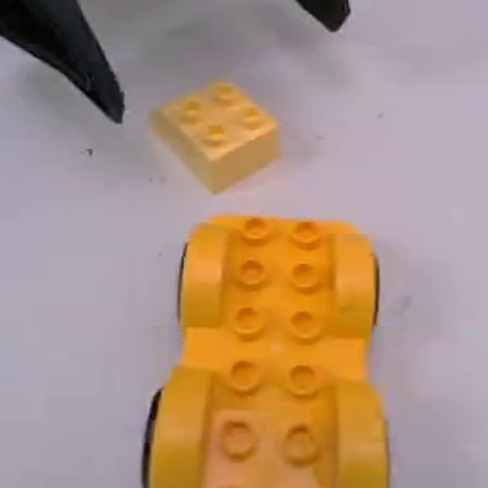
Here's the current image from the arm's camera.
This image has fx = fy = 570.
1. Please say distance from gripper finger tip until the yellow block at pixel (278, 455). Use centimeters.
5.4 cm
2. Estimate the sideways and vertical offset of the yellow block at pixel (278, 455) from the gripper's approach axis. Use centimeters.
0.5 cm to the right and 4.6 cm down
